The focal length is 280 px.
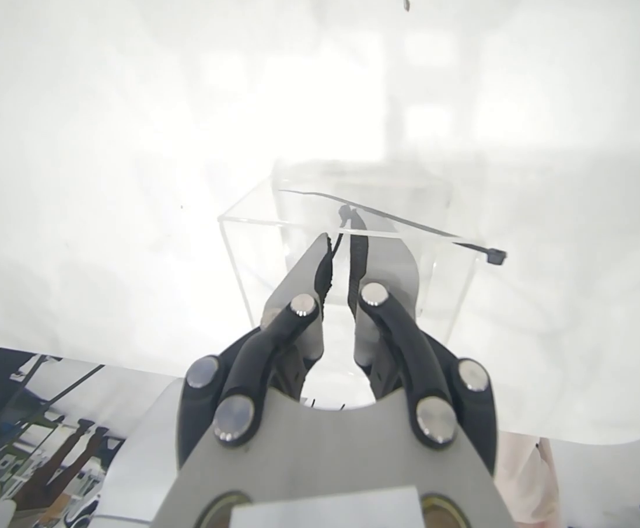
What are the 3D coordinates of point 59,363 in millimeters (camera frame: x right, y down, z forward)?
(-2278, 860, 2618)

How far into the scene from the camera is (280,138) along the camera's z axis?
0.109 m

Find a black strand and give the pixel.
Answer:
(347, 214)

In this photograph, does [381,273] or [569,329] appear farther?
[569,329]

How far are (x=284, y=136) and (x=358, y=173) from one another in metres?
0.035

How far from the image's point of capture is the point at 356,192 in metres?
0.115

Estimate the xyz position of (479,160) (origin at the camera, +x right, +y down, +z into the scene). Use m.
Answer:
(0.062, -0.039, 0.091)

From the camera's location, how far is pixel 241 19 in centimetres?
8.6

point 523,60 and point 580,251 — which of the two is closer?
point 523,60

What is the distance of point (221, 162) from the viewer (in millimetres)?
125

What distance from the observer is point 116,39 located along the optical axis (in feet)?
0.336

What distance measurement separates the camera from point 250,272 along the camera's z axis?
0.171 m

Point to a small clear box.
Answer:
(240, 270)

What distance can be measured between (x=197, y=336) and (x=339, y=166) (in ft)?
0.674

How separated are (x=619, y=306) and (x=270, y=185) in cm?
17.5

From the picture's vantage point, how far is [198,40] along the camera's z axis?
9.4 cm

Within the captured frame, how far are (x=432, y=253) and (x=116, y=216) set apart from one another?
18.8 cm

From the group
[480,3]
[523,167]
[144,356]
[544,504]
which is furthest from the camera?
[544,504]

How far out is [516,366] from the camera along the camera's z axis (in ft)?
0.527
